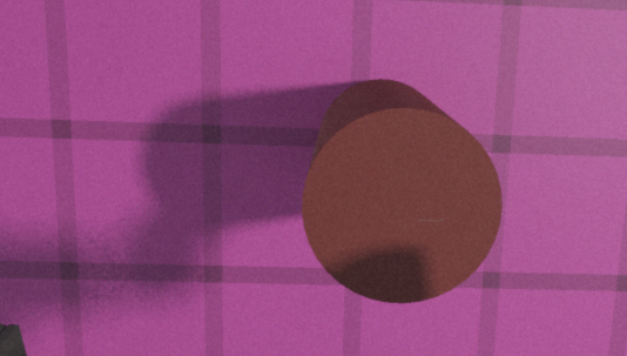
Report the depth value at the cylinder located at (398, 195). [millimetres] Roughly is fine. Answer in JSON.
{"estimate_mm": 130}
What's the camera depth reading for point (17, 205)? [millimetres] Roughly is fine. Answer in JSON.
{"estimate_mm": 219}
Could you check if point (477, 275) is closer to the camera than 90 mm? Answer in JSON.
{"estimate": false}
